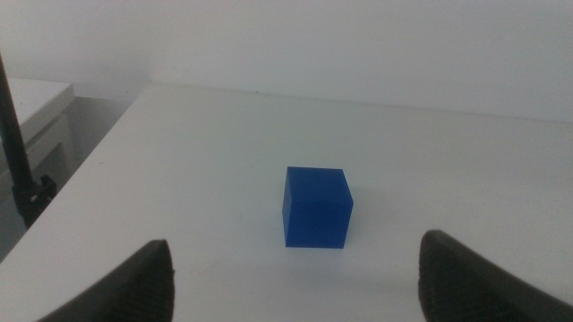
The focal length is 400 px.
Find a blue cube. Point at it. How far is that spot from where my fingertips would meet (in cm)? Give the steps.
Where the fingertips would meet: at (303, 260), depth ≈ 11.9 cm
Blue cube: at (315, 207), depth ≈ 31.8 cm
Ahead = object depth - fingertip depth = 31.8 - 11.9 = 19.9 cm
Right of the fingertips ≈ 1.6 cm
Down from the fingertips ≈ 0.7 cm
Straight-line distance = √(ahead² + right² + down²) = √(19.9² + 1.6² + 0.7²) = 20.0 cm
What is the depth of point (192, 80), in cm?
62.6
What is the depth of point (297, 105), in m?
0.61
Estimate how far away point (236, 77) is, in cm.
62.2
